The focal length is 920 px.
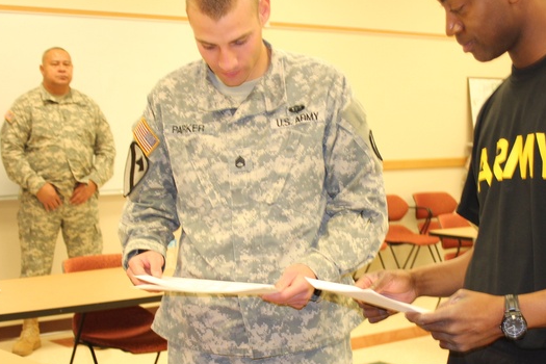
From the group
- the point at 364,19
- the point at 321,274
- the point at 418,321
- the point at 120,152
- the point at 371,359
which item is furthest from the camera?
the point at 364,19

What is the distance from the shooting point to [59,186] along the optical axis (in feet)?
20.9

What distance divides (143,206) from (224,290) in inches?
22.7

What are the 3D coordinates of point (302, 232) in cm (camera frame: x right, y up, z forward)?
(7, -12, 211)

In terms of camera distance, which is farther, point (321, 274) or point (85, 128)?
point (85, 128)

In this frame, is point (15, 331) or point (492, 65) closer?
point (15, 331)

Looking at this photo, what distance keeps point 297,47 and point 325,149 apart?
6.05 m

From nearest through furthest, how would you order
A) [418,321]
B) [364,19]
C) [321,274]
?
[418,321] → [321,274] → [364,19]

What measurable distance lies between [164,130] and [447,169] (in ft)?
24.4

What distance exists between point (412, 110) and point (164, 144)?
703 centimetres

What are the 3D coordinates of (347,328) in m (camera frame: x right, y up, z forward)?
(0.18, -0.35, 2.19)

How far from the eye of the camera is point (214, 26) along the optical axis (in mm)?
2006

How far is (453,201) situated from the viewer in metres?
9.06

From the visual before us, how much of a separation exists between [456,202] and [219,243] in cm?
725

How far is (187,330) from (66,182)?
4389mm

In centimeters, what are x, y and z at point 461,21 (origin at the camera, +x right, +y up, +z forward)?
(34, 29, 166)

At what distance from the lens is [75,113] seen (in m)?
6.46

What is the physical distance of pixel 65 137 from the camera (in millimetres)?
6379

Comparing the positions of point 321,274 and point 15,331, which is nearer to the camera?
point 321,274

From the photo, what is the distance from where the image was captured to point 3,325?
257 inches

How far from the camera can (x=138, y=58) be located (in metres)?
7.17

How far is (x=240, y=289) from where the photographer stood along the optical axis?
1.76 m

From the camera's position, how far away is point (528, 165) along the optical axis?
1630 mm
